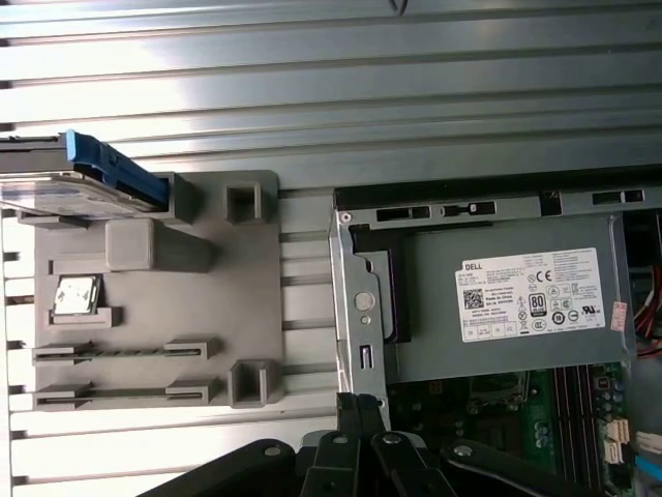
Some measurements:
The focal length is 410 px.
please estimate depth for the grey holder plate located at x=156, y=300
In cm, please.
36.1cm
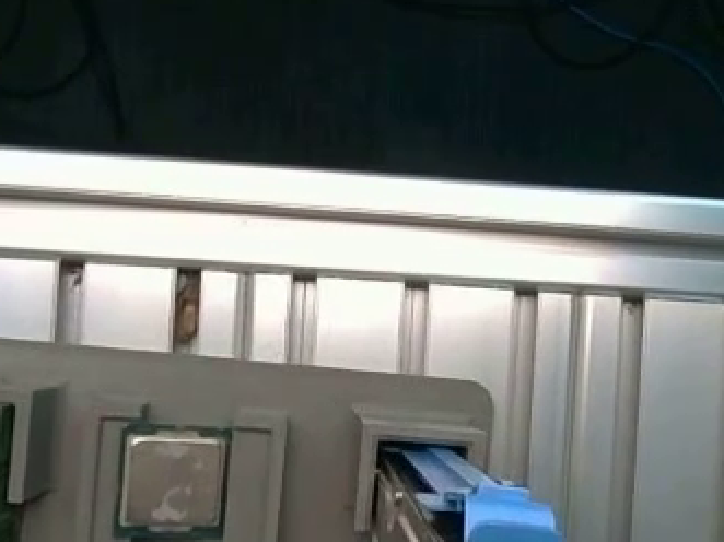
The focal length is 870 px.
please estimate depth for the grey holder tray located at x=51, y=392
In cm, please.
28.7cm
